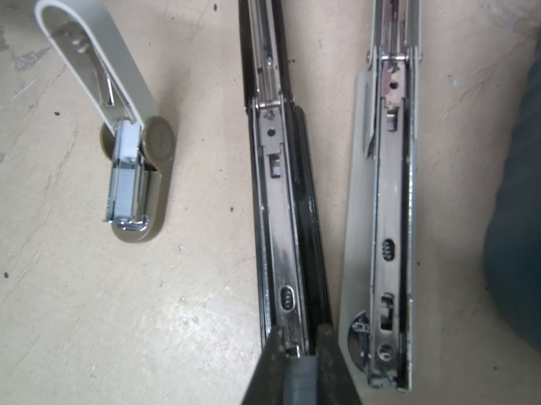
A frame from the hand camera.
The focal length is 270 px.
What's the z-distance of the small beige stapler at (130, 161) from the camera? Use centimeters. Approx. 15 centimeters.
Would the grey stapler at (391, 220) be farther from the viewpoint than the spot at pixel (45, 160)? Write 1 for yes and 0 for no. 0
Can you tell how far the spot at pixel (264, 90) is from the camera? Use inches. Approx. 5 inches.
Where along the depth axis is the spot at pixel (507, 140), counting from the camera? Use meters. Approx. 0.13 meters.
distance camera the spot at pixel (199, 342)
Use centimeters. Approx. 15 centimeters.
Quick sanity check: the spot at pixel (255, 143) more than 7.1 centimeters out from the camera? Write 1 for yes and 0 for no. 1
